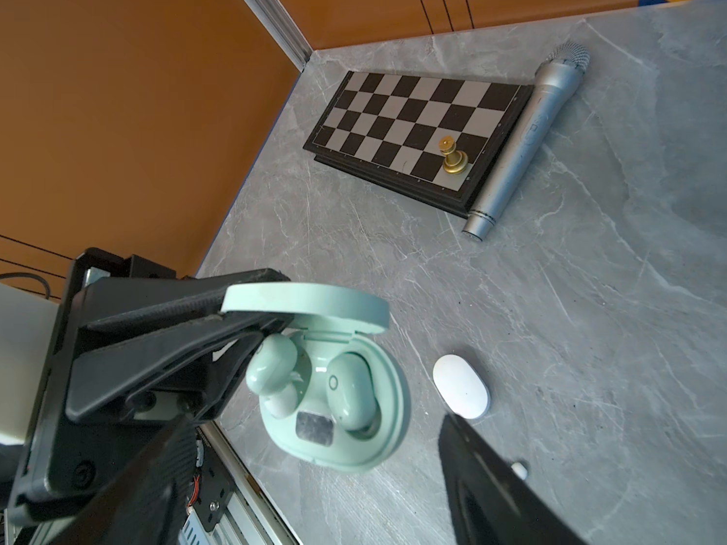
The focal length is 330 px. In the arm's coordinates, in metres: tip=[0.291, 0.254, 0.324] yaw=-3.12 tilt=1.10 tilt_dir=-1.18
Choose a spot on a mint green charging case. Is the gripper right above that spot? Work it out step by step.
Mint green charging case: pixel (340, 430)
Spot straight below the gripper: (338, 430)
Offset right in the picture ≈ 0.000 m
Offset up in the picture ≈ 0.000 m
Picture right, in the arm's axes = (cos(yaw), sin(yaw)) = (cos(-3.12), sin(-3.12)) = (-1.000, -0.022)
Picture up, in the arm's axes = (-sin(yaw), cos(yaw)) = (0.022, -1.000)
Move = offset right * picture right + offset up * picture up = 0.000 * (-1.000, -0.022) + 0.000 * (0.022, -1.000) = (0.000, 0.000) m
Goal = tip + move = (0.291, 0.254) + (0.000, 0.000) = (0.291, 0.254) m
Length of the move = sqrt(0.000^2 + 0.000^2) = 0.000 m
Lined up (within 0.02 m)? 0.000 < 0.02, so yes
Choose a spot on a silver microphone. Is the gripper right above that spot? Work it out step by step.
Silver microphone: pixel (517, 146)
Spot straight below the gripper: (338, 430)
Offset right in the picture ≈ 0.094 m
Offset up in the picture ≈ 0.268 m
Picture right, in the arm's axes = (cos(yaw), sin(yaw)) = (cos(-3.12), sin(-3.12)) = (-1.000, -0.022)
Picture up, in the arm's axes = (-sin(yaw), cos(yaw)) = (0.022, -1.000)
Move = offset right * picture right + offset up * picture up = 0.094 * (-1.000, -0.022) + 0.268 * (0.022, -1.000) = (-0.088, -0.270) m
Goal = tip + move = (0.291, 0.254) + (-0.088, -0.270) = (0.203, -0.016) m
Length of the move = sqrt((-0.088)^2 + (-0.270)^2) = 0.284 m
Lined up (within 0.02 m)? 0.284 >= 0.02, so no
